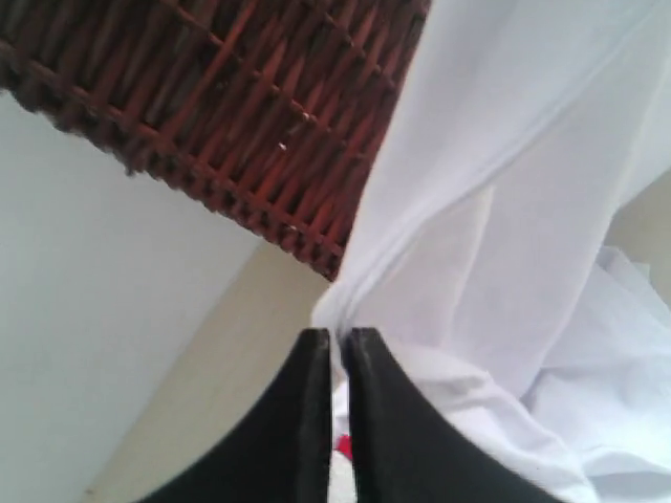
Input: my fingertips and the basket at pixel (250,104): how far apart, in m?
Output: I estimate 0.166 metres.
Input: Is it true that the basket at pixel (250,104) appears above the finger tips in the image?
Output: Yes.
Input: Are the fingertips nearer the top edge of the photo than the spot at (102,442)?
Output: Yes.
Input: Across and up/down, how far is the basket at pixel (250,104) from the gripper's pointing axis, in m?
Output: The gripper should go 0.042 metres to the left and 0.040 metres up.
